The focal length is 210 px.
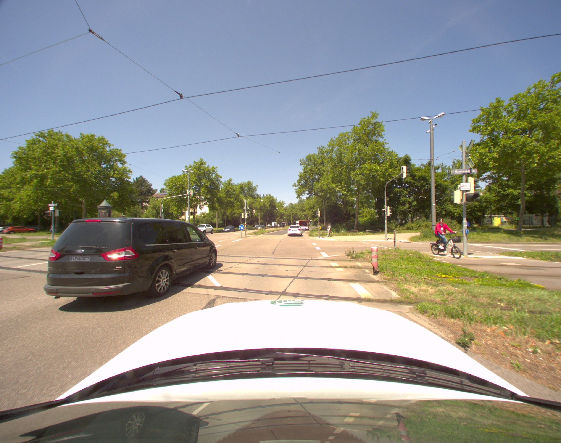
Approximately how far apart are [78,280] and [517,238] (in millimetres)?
26552

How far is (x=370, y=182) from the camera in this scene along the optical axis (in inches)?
1143

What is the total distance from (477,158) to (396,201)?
11.0 metres

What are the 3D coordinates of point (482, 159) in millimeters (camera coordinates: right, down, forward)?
(18180, -5530, 19276)

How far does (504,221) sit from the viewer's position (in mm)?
27169

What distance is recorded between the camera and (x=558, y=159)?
597 inches

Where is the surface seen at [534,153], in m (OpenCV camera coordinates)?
(19.08, -5.00, 16.03)

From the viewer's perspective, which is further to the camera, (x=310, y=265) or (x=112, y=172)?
(x=112, y=172)

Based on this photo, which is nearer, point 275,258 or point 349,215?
point 275,258

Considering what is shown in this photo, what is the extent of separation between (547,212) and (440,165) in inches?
537

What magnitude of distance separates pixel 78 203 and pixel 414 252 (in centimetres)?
4809

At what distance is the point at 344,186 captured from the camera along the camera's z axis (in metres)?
27.3

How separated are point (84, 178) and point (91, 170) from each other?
1.48m

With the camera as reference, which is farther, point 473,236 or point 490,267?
point 473,236

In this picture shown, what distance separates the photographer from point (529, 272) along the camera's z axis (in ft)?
21.2

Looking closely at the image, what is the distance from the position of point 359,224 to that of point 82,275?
33201 millimetres

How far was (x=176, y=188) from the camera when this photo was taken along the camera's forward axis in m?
37.3

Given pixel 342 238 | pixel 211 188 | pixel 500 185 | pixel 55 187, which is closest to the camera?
pixel 342 238

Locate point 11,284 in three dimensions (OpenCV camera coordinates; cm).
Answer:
(-723, 167, 556)

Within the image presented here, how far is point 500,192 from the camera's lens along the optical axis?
2739 cm

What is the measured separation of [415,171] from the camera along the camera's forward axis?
93.5 feet

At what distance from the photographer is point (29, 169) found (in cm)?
2932

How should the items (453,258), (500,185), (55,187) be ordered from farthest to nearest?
1. (55,187)
2. (500,185)
3. (453,258)
